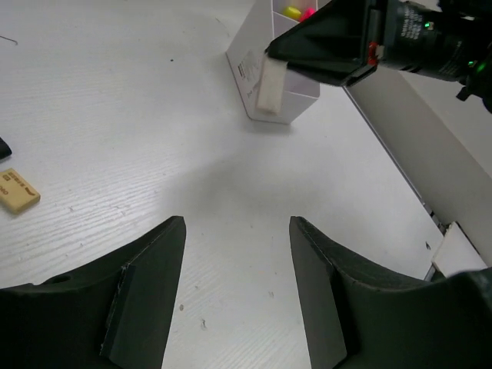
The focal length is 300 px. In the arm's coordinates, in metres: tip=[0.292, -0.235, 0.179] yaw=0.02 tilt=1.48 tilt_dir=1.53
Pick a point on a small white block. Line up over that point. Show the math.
Small white block: at (269, 85)
Spot straight below the gripper: (145, 294)
Offset right in the picture ≈ 0.040 m
Offset up in the picture ≈ 0.148 m
Picture right, in the arm's axes = (cos(yaw), sin(yaw)) = (cos(0.02), sin(0.02)) = (1.000, 0.020)
Picture up, in the arm's axes = (-sin(yaw), cos(yaw)) = (-0.020, 1.000)
Move = offset right × picture right + offset up × picture up = 0.040 × (1.000, 0.020) + 0.148 × (-0.020, 1.000) = (0.037, 0.149) m
New position = tip + move = (0.292, -0.235) + (0.037, 0.149) = (0.329, -0.086) m
Distance to move = √(0.037² + 0.149²) = 0.154 m
Lined up already (within 0.02 m)? 0.154 ≥ 0.02, so no
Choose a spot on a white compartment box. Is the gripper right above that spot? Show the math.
White compartment box: at (299, 86)
Spot straight below the gripper: (145, 294)
Offset right in the picture ≈ 0.174 m
Offset up in the picture ≈ 0.336 m
Picture right, in the arm's axes = (cos(yaw), sin(yaw)) = (cos(0.02), sin(0.02)) = (1.000, 0.020)
Picture up, in the arm's axes = (-sin(yaw), cos(yaw)) = (-0.020, 1.000)
Move = offset right × picture right + offset up × picture up = 0.174 × (1.000, 0.020) + 0.336 × (-0.020, 1.000) = (0.167, 0.339) m
New position = tip + move = (0.292, -0.235) + (0.167, 0.339) = (0.459, 0.104) m
Distance to move = √(0.167² + 0.339²) = 0.378 m
Lined up (within 0.02 m)? 0.378 ≥ 0.02, so no
